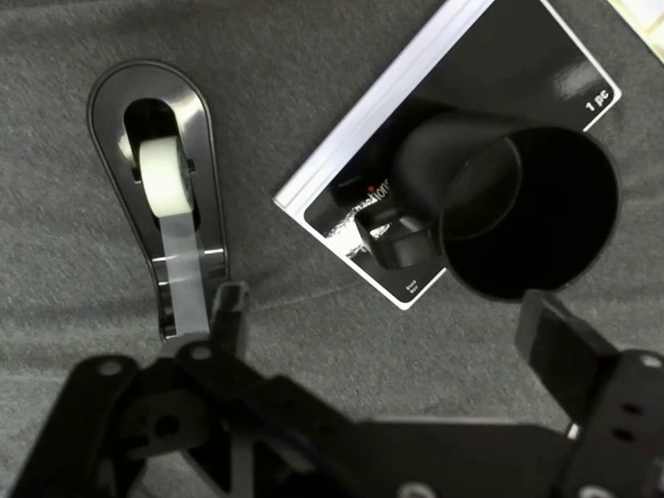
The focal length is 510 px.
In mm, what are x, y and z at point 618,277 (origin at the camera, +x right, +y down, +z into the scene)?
(212, 21, 395)

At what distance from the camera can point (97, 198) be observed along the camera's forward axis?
32.1 centimetres

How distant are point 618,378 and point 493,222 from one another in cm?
21.7

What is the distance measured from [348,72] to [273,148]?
0.07m

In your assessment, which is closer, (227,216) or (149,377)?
(149,377)

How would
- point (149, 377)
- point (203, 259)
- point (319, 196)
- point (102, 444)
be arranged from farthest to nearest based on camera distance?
1. point (319, 196)
2. point (203, 259)
3. point (149, 377)
4. point (102, 444)

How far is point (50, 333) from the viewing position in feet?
1.14

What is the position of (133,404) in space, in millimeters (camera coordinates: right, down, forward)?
(-41, 32, 102)

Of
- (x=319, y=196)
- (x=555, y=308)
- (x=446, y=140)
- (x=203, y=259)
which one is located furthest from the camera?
(x=319, y=196)

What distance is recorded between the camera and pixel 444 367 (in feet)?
1.33

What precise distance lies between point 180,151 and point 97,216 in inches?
3.85

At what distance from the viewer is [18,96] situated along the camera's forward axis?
0.965 feet

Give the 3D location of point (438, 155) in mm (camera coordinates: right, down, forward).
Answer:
(53, -47, 260)

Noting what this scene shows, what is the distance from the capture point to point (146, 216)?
281 mm

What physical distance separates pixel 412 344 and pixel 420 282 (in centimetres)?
5.6

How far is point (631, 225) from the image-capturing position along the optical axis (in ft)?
1.25

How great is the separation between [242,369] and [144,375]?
2.2cm

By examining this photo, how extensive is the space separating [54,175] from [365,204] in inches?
7.91

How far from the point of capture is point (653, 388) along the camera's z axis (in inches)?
4.22

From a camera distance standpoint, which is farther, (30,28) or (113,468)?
(30,28)

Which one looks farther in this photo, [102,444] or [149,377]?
[149,377]

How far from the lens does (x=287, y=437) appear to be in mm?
82

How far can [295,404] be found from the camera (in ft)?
0.29
